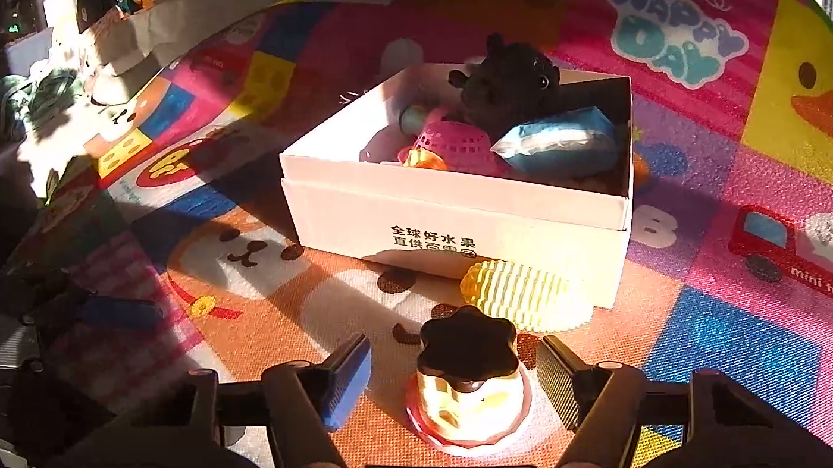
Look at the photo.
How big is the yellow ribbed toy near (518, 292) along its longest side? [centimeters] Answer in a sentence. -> The object referred to as the yellow ribbed toy near (518, 292) is roughly 6.5 cm long.
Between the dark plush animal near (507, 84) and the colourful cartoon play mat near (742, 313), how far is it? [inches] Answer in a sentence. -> In the real scene, the colourful cartoon play mat near (742, 313) and the dark plush animal near (507, 84) are separated by 8.5 in, point to point.
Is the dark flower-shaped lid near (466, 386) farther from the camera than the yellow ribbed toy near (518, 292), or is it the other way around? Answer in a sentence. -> For the dark flower-shaped lid near (466, 386) versus the yellow ribbed toy near (518, 292), the deeper object is the yellow ribbed toy.
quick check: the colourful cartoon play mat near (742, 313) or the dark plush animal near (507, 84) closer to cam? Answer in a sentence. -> Between the colourful cartoon play mat near (742, 313) and the dark plush animal near (507, 84), the one that comes first in depth is the colourful cartoon play mat.
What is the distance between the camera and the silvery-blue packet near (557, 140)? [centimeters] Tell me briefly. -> The depth of the silvery-blue packet near (557, 140) is 24.7 cm.
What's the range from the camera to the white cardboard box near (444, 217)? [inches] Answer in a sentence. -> The distance from the camera to the white cardboard box near (444, 217) is 8.8 in.
